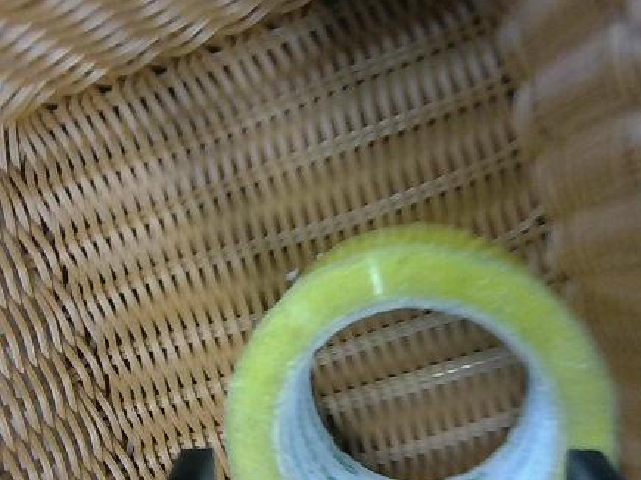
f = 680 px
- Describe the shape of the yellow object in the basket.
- It is a round ring with a large open hole in the middle.
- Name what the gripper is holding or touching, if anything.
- Nothing clearly in its grip
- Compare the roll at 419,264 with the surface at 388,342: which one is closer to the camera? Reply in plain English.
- That's the roll at 419,264.
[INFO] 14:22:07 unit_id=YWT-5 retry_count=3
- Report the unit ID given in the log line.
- YWT-5
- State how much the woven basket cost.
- I can't tell the basket's price from the photo.
